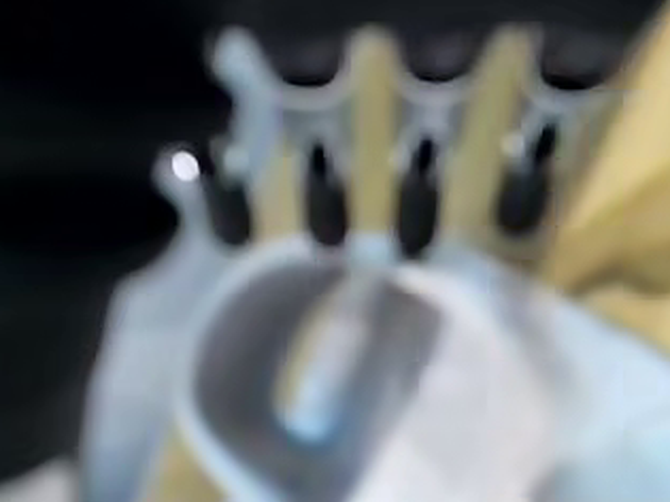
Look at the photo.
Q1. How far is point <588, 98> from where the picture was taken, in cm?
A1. 9.7 centimeters

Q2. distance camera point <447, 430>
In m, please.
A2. 0.143 meters

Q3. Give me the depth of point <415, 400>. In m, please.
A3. 0.157 meters

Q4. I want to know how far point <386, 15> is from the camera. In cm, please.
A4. 7.2 centimeters

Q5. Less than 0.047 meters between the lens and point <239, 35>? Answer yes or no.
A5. no

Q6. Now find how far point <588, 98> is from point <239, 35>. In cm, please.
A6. 5.2 centimeters

